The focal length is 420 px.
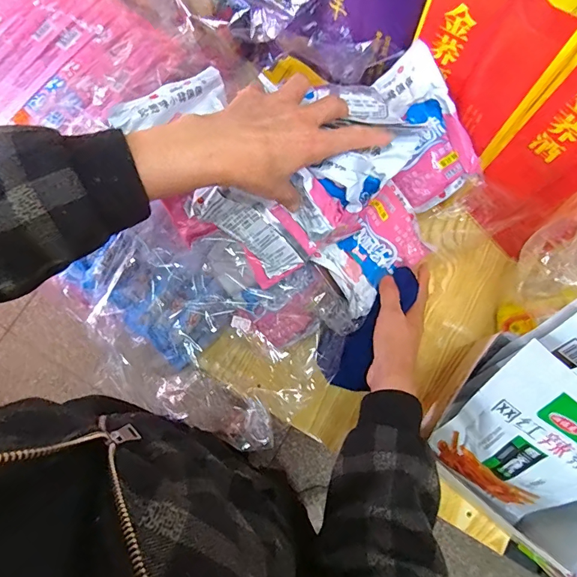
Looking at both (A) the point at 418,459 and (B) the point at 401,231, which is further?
(B) the point at 401,231

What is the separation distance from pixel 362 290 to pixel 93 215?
0.31 metres

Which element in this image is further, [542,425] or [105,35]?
[105,35]

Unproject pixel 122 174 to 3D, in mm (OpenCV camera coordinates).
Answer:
(-111, -76, 280)

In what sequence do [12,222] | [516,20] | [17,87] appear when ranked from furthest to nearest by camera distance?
[17,87] → [516,20] → [12,222]

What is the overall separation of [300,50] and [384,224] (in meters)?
0.23

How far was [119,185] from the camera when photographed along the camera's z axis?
0.28m

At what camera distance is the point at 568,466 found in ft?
1.29

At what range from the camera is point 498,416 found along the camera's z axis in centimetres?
41.4

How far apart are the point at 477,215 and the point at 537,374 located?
10.07 inches

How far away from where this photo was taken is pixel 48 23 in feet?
1.63

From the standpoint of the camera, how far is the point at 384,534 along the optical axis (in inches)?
13.41

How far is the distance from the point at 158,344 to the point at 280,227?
216 millimetres

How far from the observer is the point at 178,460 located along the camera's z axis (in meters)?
0.28

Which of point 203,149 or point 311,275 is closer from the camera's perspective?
point 203,149

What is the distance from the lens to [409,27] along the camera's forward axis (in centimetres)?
43.2

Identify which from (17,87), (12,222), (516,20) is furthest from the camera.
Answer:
(17,87)

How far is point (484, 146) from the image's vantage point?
467 millimetres

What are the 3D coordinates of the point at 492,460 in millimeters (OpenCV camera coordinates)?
(218, 184, 445)

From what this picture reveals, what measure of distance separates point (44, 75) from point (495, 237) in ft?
1.90

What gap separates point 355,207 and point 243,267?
0.514 ft

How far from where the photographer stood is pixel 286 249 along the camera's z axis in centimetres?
44.9

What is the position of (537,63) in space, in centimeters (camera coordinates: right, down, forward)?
(21.5, -19.5, 36.0)
